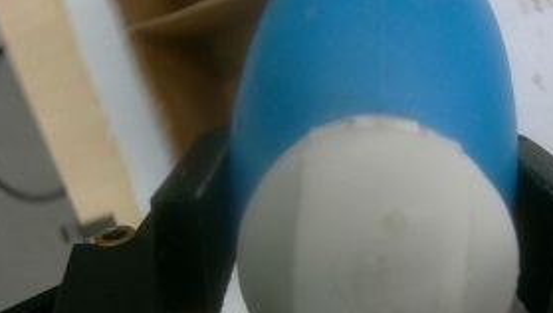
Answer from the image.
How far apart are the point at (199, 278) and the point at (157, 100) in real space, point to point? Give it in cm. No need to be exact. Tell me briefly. Roughly 21 centimeters.
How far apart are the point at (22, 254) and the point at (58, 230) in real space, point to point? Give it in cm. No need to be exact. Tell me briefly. Roughly 14 centimeters.
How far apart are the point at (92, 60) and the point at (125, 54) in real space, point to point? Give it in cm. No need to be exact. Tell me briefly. Roughly 4 centimeters.
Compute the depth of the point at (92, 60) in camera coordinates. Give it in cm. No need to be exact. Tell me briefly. Maybe 44 centimeters.
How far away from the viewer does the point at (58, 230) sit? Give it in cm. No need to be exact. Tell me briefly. Close to 129 centimeters.
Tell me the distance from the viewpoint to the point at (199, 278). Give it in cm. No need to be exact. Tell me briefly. Roughly 8 centimeters.
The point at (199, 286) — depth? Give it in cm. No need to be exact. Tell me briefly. 8 centimeters or so.
